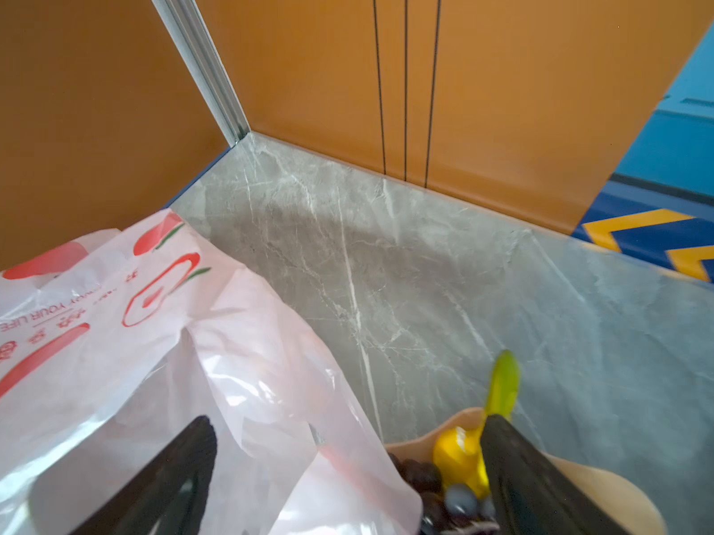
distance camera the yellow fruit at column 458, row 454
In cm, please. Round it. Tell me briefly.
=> The depth is 20 centimeters.
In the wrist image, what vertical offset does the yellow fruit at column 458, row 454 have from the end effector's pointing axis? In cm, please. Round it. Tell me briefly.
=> Jog 11 centimeters down.
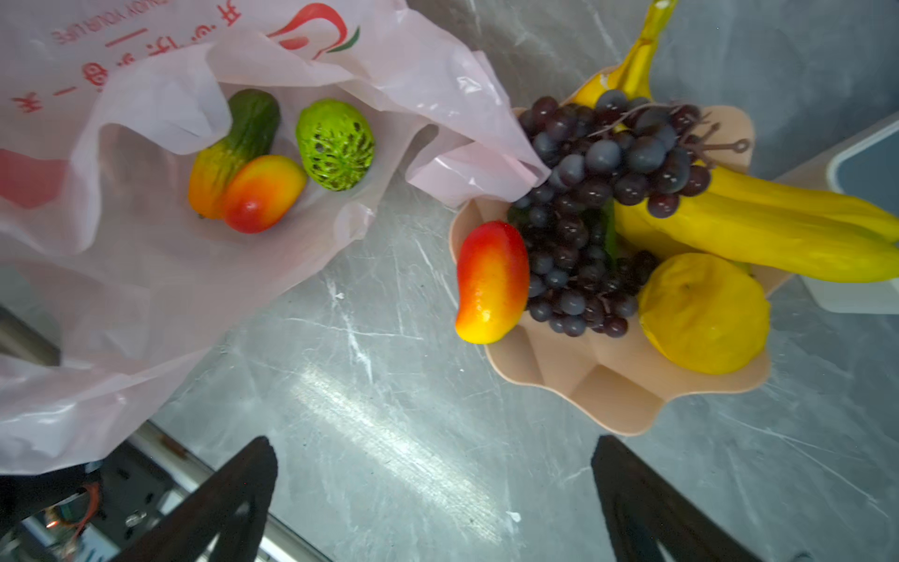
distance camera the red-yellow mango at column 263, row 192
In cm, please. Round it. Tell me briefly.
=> The depth is 29 centimeters.
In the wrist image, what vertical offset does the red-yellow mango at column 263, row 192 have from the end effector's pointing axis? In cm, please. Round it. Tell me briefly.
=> Jog 2 centimeters up.
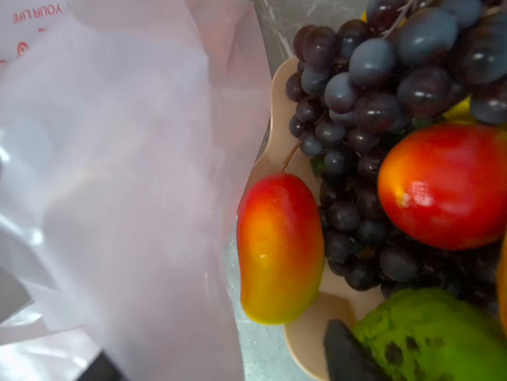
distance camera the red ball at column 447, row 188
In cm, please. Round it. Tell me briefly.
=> The depth is 10 centimeters.
